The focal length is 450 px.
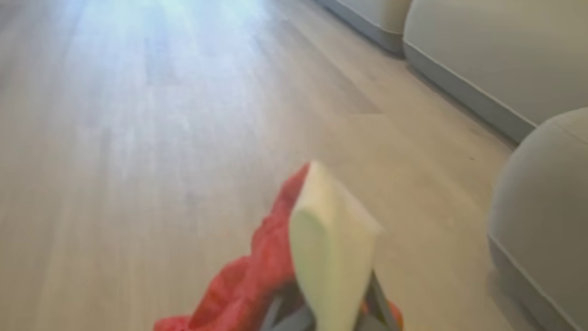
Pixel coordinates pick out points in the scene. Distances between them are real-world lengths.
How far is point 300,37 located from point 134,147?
123.2cm

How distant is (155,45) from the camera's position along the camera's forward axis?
6.459 feet

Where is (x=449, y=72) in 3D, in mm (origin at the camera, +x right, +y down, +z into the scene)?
(550, -332, 1552)

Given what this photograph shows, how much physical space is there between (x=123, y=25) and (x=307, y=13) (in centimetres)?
100.4

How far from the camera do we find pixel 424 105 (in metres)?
1.56

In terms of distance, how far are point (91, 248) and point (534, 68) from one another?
117.1cm

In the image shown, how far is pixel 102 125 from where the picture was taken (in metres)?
1.32

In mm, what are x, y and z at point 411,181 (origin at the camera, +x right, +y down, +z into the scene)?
(301, 40, 1119)

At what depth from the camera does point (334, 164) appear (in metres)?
1.18

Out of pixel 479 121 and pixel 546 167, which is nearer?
pixel 546 167

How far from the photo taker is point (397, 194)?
3.516 ft

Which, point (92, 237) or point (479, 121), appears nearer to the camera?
point (92, 237)

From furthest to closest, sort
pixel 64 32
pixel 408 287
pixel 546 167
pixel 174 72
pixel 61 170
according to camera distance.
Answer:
1. pixel 64 32
2. pixel 174 72
3. pixel 61 170
4. pixel 408 287
5. pixel 546 167

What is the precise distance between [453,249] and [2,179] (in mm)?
1019

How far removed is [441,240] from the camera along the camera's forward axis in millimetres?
919

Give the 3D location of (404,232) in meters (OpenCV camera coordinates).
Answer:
(0.240, 0.145, 0.939)

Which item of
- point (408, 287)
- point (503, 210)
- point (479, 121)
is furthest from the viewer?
point (479, 121)

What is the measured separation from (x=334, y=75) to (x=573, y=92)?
908 mm

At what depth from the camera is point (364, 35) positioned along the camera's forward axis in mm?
2284

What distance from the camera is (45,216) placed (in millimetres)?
953

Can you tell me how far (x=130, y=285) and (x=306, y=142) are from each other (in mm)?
648

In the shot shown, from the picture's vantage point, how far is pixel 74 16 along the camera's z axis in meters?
2.27

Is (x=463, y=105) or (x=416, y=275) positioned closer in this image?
(x=416, y=275)
